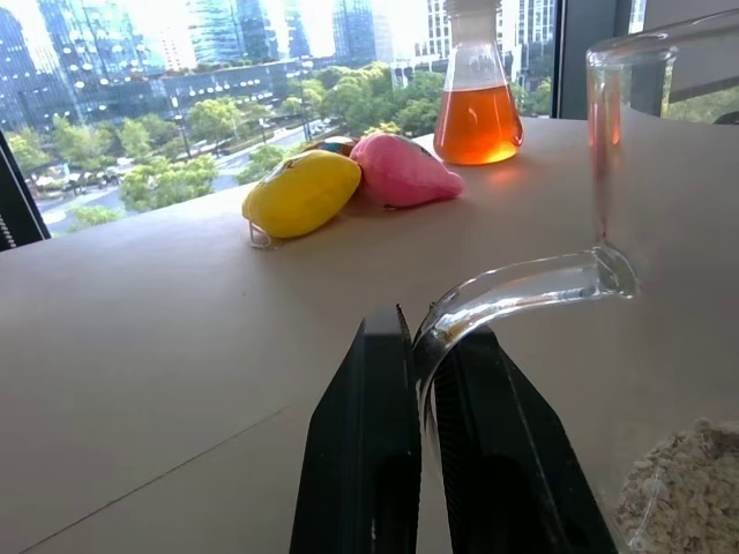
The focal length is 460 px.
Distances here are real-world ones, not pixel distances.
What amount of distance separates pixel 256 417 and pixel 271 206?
0.20 metres

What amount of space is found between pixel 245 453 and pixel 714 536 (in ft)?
0.45

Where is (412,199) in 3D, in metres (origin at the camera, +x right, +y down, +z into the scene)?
(0.032, -0.059, 0.370)

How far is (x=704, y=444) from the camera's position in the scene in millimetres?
130

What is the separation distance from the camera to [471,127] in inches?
17.88

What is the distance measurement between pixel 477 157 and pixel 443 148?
1.52 inches

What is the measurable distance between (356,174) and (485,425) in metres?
0.32

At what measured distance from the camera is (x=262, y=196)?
13.66 inches

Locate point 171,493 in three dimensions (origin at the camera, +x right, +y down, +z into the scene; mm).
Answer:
(-67, 74, 151)

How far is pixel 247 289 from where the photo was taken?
28.9 cm

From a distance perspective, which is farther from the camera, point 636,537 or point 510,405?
point 636,537

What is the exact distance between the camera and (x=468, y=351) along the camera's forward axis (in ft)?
0.24

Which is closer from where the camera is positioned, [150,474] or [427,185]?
[150,474]

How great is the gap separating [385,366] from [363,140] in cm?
34.3

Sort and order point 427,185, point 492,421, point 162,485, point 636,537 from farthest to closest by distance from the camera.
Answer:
point 427,185
point 162,485
point 636,537
point 492,421

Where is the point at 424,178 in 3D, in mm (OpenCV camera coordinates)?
(41, -74, 363)

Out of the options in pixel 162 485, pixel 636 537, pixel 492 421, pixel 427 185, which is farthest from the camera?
pixel 427 185

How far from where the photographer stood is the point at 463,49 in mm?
447

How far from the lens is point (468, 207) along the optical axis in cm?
35.8

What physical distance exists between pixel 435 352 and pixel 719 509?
98mm

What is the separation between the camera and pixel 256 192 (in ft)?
1.16

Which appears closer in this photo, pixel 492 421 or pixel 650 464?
pixel 492 421

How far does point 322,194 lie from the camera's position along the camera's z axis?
351 mm
